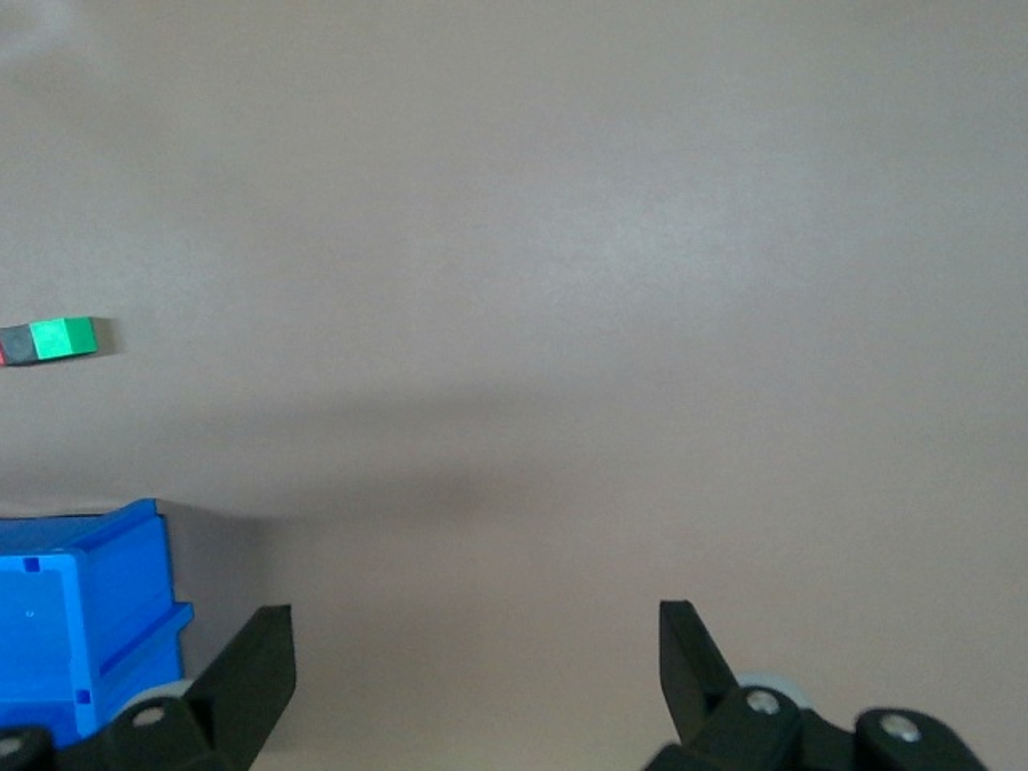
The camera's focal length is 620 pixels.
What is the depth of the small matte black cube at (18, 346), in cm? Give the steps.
Real size ≈ 3.8 cm
Endpoints: (14, 326), (22, 365)
Size in the image = √((22 - 14)² + (365 - 326)²) = 40 px
Depth = focal length · real size / size in the image = 620 · 3.8 / 40 = 58.9 cm
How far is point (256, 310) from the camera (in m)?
0.62
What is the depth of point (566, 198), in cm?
58.7
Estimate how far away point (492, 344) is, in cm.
61.0
